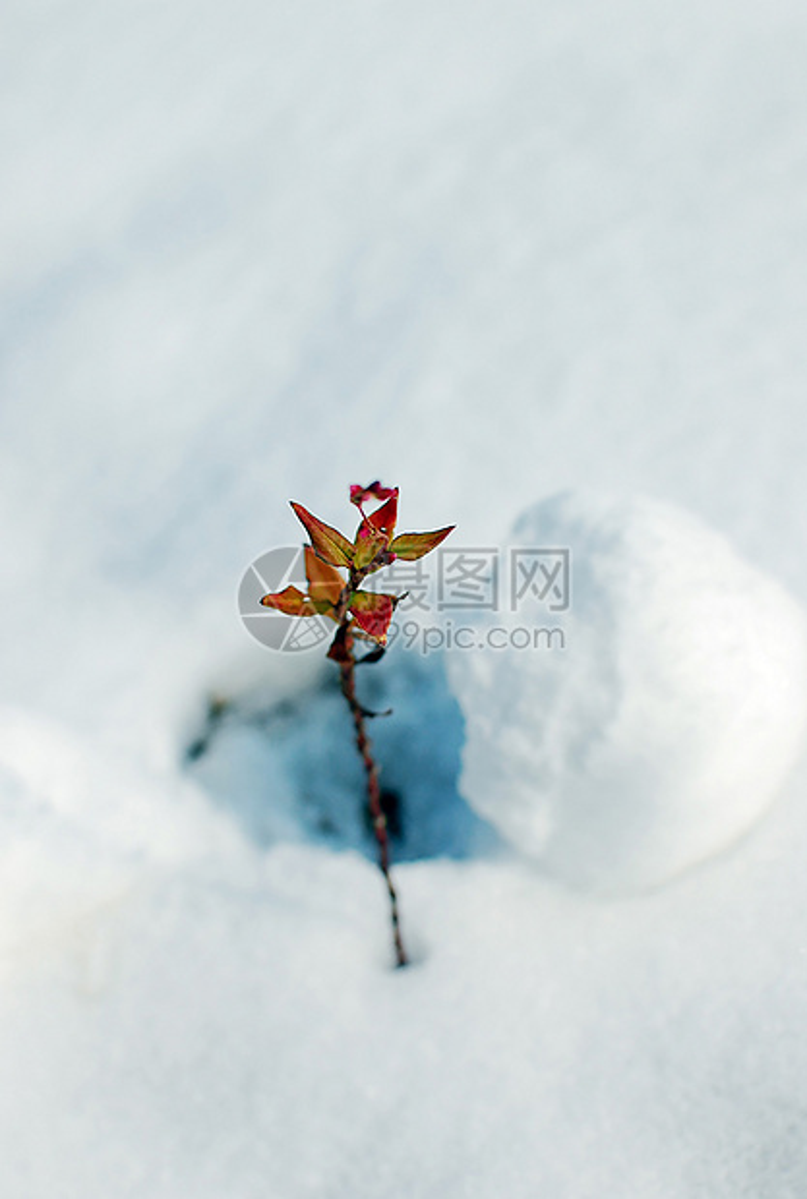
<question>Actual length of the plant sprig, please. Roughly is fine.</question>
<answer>10 cm</answer>
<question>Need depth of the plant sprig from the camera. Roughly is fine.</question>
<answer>28 cm</answer>
